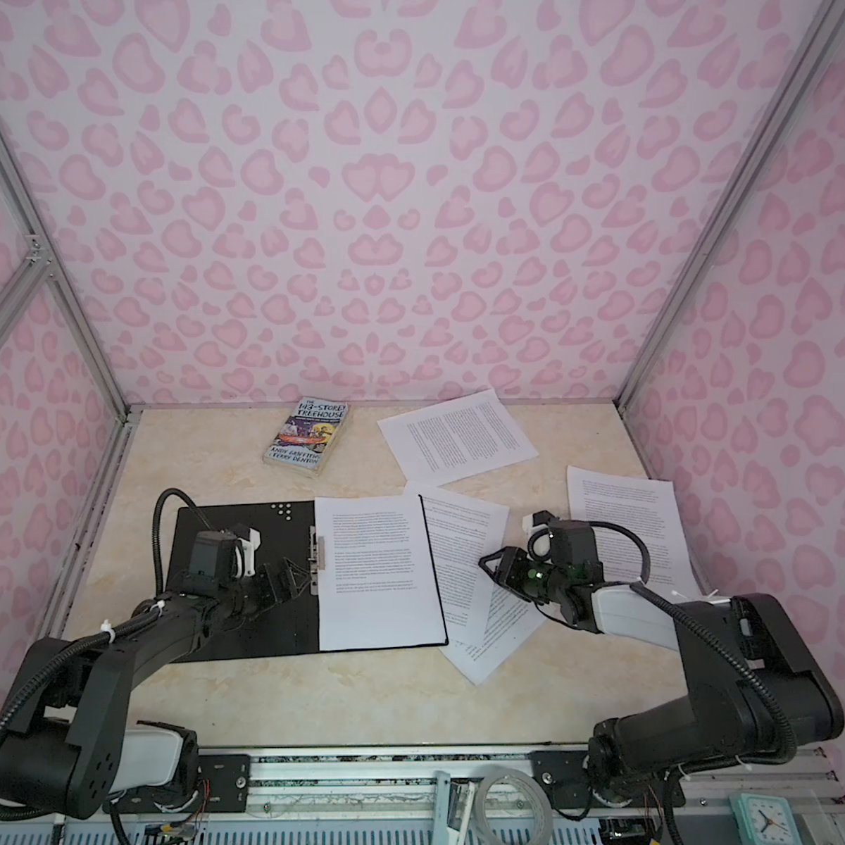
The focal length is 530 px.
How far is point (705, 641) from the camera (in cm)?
44.4
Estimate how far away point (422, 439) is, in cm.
116.7
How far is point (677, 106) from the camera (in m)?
0.804
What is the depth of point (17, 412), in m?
0.912
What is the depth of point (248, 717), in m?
0.811
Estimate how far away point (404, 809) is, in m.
0.730
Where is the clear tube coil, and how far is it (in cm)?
(484, 834), 71.0 cm
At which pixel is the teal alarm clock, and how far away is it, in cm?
(760, 818), 69.8 cm
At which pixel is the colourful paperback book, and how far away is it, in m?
(303, 439), 1.133 m
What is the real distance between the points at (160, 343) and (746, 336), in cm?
111.5
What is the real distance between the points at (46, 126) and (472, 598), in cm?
103.7
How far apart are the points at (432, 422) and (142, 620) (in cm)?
79.8
